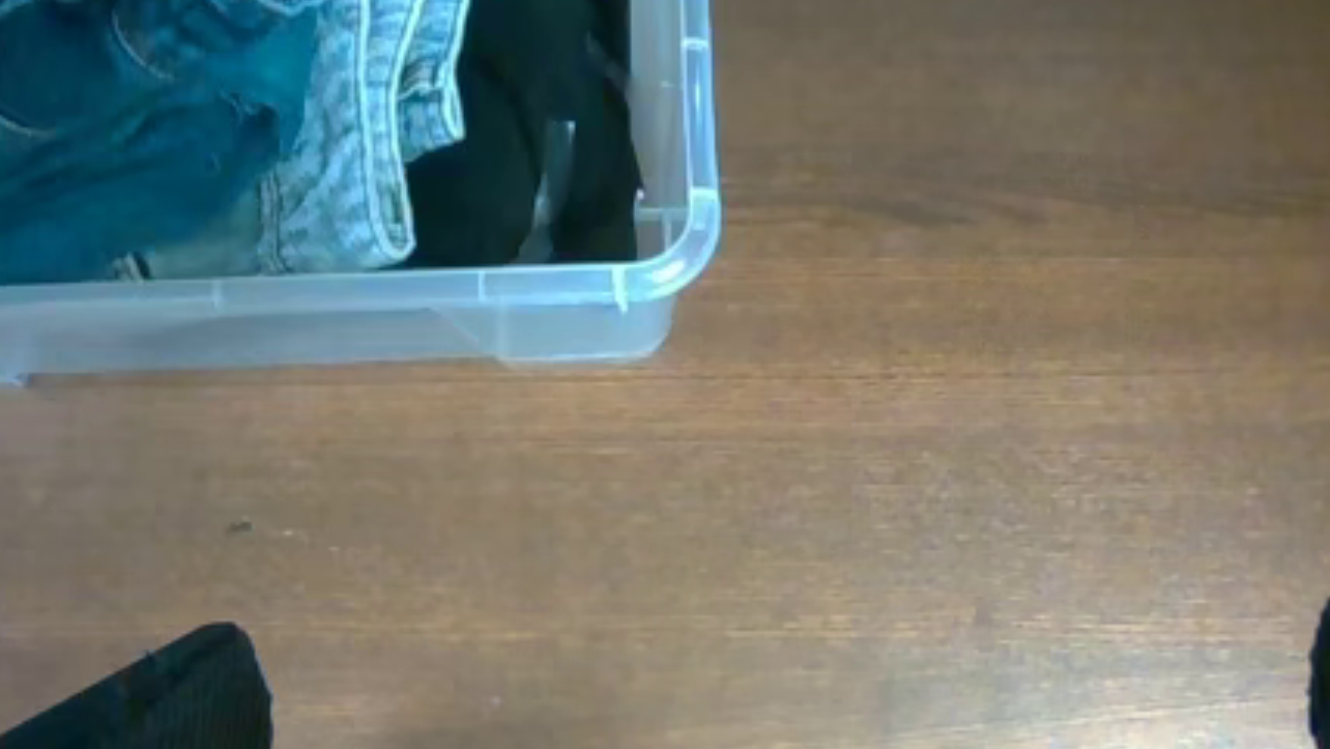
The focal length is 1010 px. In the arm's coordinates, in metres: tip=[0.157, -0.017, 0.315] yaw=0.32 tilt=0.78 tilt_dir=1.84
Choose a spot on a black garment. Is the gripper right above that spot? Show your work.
Black garment: at (542, 69)
Spot straight below the gripper: (697, 679)
Gap right in the image ≈ -0.067 m
Gap up in the image ≈ 0.221 m
Image right, in the arm's axes = (cos(yaw), sin(yaw)) = (cos(0.32), sin(0.32)) = (0.949, 0.315)
Image up, in the arm's axes = (-sin(yaw), cos(yaw)) = (-0.315, 0.949)
Move = gap right × image right + gap up × image up = -0.067 × (0.949, 0.315) + 0.221 × (-0.315, 0.949) = (-0.133, 0.189) m
Target = tip + move = (0.157, -0.017) + (-0.133, 0.189) = (0.024, 0.172) m
Distance to move = √((-0.133)² + 0.189²) = 0.231 m
Lined up (within 0.02 m)? 0.231 ≥ 0.02, so no
